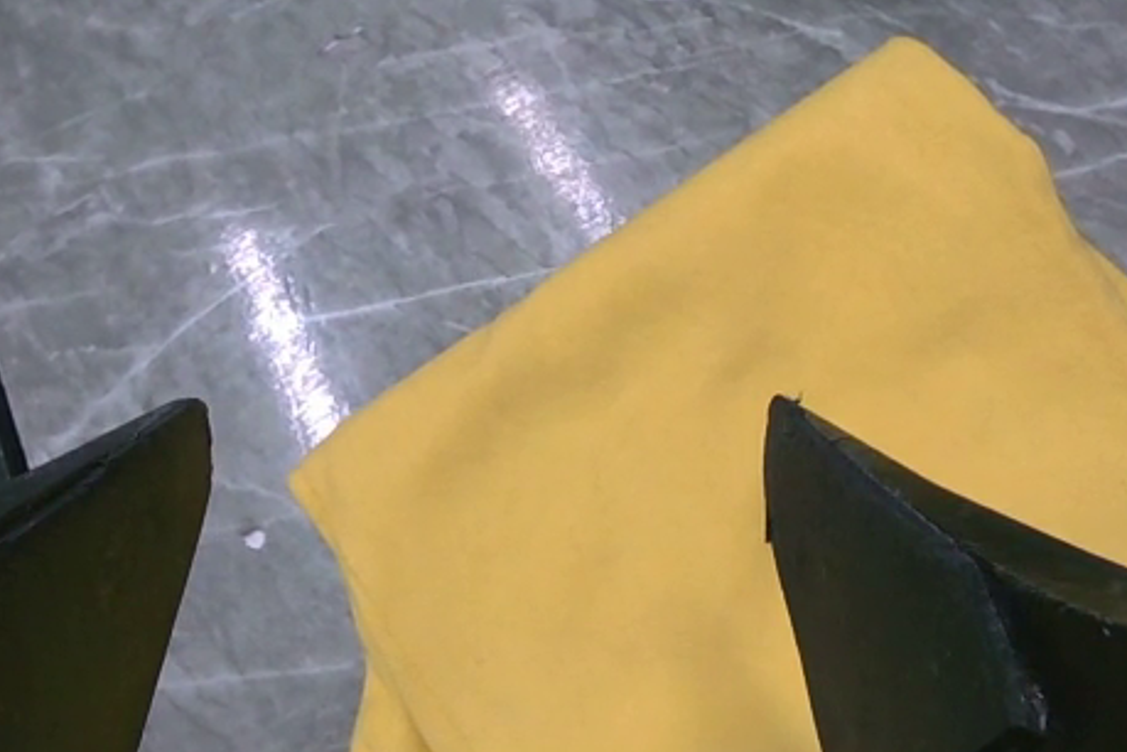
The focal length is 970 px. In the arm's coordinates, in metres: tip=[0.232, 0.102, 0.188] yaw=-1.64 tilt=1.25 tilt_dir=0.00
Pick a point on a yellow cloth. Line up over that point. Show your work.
Yellow cloth: at (585, 723)
Where the gripper would land: (601, 550)
Gap right in the picture ~ -0.006 m
Gap up in the picture ~ -0.050 m
Picture right, in the arm's axes = (cos(yaw), sin(yaw)) = (cos(-1.64), sin(-1.64)) = (-0.069, -0.998)
Picture up, in the arm's axes = (-sin(yaw), cos(yaw)) = (0.998, -0.069)
Move = gap right * picture right + gap up * picture up = -0.006 * (-0.069, -0.998) + (-0.050) * (0.998, -0.069) = (-0.049, 0.009) m
Goal = tip + move = (0.232, 0.102) + (-0.049, 0.009) = (0.183, 0.111) m
Length of the move = sqrt((-0.049)**2 + 0.009**2) = 0.050 m
Lined up before the move (within 0.02 m)? 0.050 >= 0.02, so no
